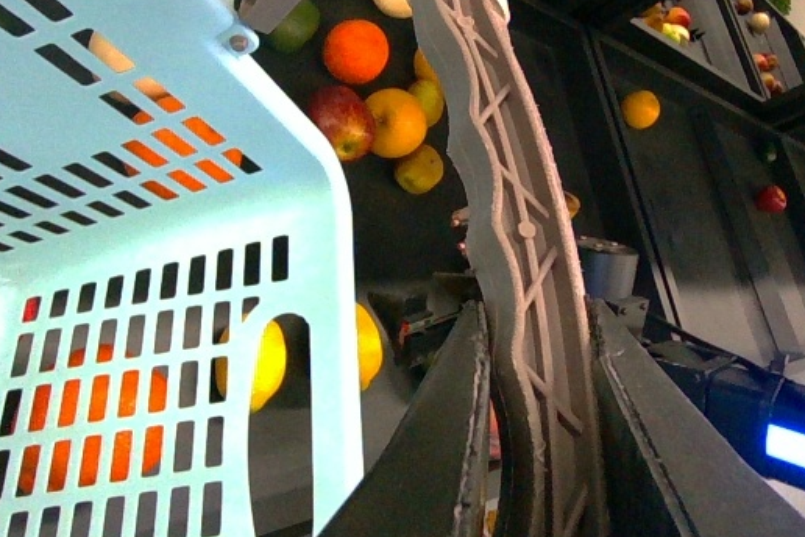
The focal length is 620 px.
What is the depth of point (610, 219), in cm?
104.3
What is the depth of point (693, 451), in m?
0.067
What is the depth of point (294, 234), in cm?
29.5
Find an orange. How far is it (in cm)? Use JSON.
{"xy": [356, 47], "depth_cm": 71.8}
